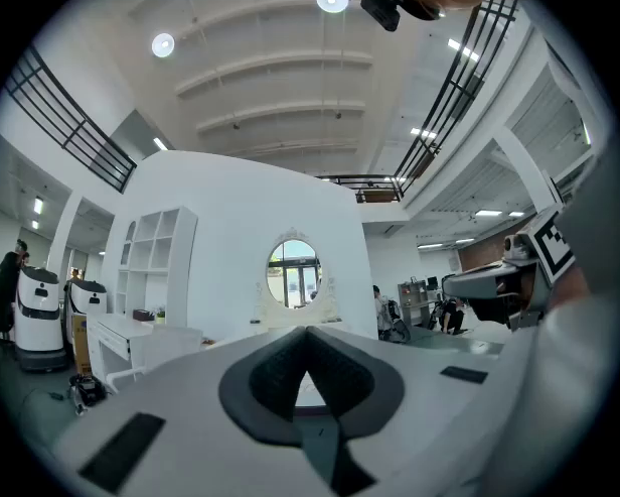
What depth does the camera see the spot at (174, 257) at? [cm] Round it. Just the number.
105
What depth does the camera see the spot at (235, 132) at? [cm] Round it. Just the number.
400
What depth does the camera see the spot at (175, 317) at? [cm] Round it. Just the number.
97
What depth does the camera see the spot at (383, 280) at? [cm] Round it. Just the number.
378
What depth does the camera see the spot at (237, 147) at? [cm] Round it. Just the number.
454
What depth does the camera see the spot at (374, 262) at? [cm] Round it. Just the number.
393
